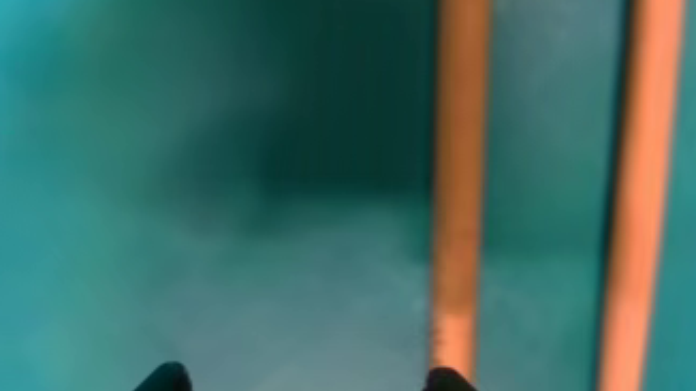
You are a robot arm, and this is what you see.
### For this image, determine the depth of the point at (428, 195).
11.9 cm.

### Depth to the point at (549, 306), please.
12.3 cm.

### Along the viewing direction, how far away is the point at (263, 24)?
11.2 cm.

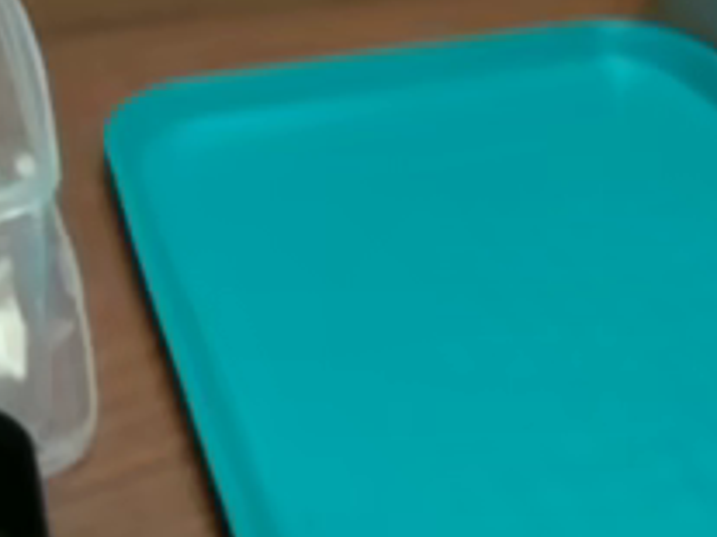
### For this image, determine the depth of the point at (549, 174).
50.2 cm.

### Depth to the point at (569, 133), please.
53.0 cm.

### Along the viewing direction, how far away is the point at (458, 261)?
44.9 cm.

